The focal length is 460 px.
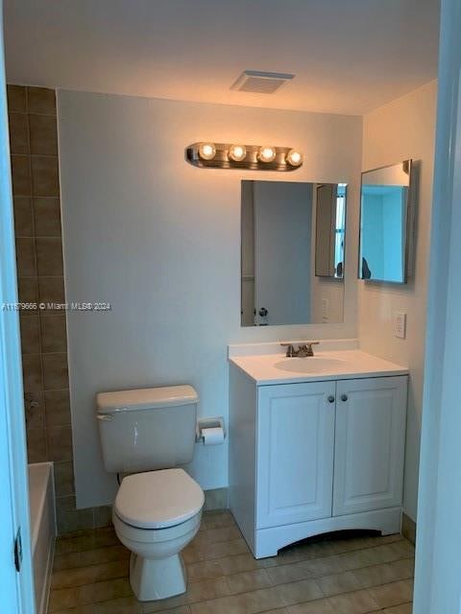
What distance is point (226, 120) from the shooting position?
253cm

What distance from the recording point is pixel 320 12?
1.53 m

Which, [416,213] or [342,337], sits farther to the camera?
[342,337]

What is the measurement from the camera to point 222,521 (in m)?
2.64

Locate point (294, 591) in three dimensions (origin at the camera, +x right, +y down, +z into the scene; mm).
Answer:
(285, 1272, 2076)

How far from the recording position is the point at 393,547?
2.40 m

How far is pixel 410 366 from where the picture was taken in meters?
2.39

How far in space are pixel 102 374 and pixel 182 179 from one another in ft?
3.71

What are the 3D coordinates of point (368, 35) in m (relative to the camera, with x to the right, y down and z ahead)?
(0.50, -0.99, 1.69)

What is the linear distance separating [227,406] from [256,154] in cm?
144

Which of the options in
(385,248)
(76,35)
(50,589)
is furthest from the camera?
(385,248)

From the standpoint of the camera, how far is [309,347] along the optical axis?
8.86 feet

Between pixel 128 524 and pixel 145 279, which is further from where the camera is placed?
pixel 145 279

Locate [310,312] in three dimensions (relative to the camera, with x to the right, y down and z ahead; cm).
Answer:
(48, 3, 279)

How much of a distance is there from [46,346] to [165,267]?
74 cm

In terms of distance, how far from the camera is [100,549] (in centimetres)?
238

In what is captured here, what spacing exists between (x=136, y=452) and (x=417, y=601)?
61.5 inches

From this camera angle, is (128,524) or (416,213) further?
(416,213)

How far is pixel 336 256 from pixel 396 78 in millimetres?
1015

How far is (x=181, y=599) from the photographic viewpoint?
2.03 metres

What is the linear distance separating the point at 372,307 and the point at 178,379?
121cm

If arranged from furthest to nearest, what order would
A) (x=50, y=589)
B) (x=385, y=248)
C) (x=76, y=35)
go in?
(x=385, y=248) > (x=50, y=589) > (x=76, y=35)

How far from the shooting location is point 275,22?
1.59 meters
